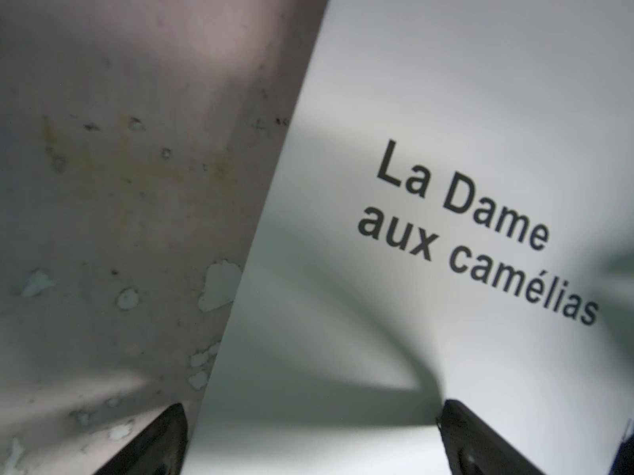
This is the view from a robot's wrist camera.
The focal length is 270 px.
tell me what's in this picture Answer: a pale, book-like item titled "La Dame aux camélias" lies tilted on a worn, speckled surface, with dark gripper tips at the bottom edge.
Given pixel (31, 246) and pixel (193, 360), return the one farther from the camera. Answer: pixel (193, 360)
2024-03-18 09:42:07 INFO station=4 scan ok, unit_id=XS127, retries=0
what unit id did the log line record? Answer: it's XS127
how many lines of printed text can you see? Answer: there are two lines of text.
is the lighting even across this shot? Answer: no, it's uneven, with brighter patches and soft shadows.
